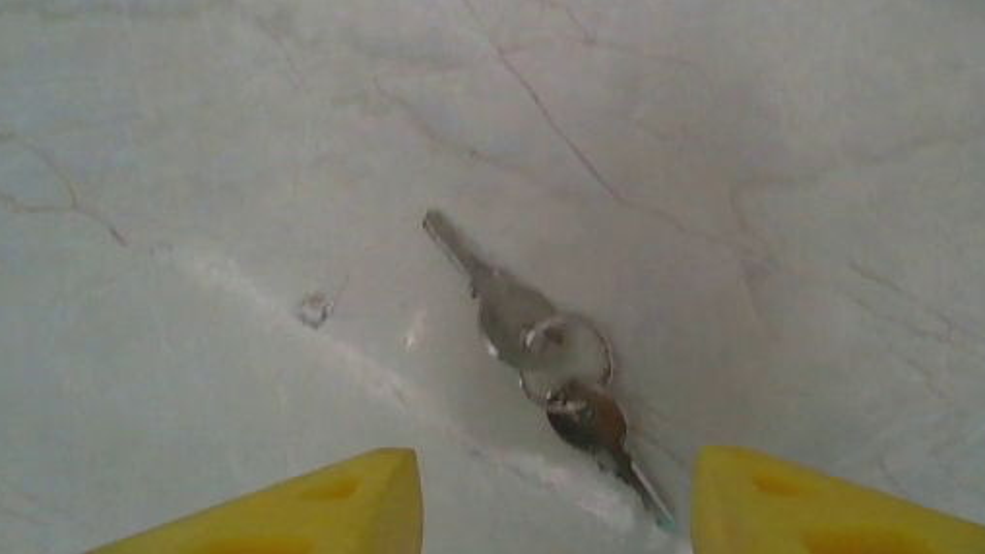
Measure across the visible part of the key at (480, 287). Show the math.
Real span ~ 2.6 cm
Endpoints: (431, 237), (543, 350)
Span in the image = sqrt((543 - 431)**2 + (350 - 237)**2) = 159 px
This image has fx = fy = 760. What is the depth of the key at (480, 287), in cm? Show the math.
Depth = focal length * real span / span in the image = 760 * 2.6 / 159 = 12.4 cm
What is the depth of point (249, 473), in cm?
13.5
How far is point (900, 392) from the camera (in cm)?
11.7
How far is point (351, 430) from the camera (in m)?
0.13
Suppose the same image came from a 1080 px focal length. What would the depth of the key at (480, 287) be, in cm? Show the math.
Depth = focal length * real span / span in the image = 1080 * 2.6 / 159 = 17.7 cm
